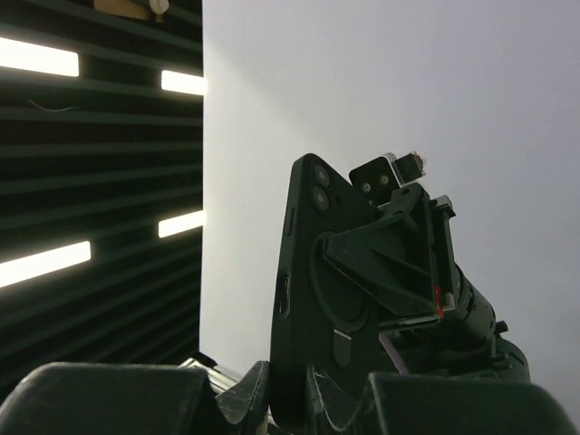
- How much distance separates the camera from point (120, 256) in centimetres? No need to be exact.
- The camera is 250 cm from point (120, 256).
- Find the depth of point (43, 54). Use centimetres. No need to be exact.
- 187 cm from the camera.
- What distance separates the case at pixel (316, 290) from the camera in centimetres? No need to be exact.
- Around 16 cm.
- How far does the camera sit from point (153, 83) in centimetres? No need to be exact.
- The depth is 242 cm.
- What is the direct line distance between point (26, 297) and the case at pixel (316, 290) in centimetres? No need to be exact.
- Estimated: 253 cm.
